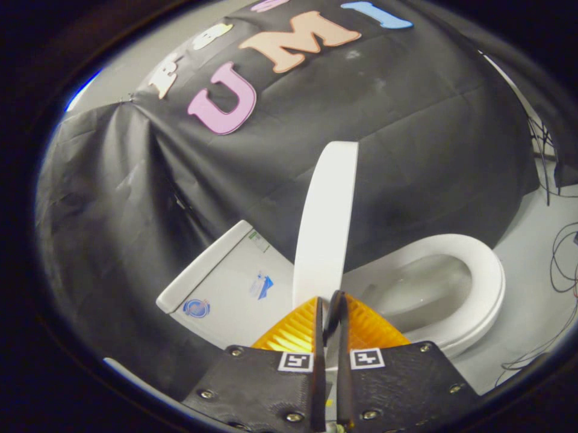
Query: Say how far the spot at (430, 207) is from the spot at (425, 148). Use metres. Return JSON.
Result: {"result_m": 0.224}
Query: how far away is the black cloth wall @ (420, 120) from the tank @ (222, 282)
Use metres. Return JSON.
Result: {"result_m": 0.682}
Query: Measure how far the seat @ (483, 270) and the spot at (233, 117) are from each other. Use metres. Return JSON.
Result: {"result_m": 0.897}
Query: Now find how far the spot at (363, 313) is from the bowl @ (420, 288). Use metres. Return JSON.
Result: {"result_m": 0.392}
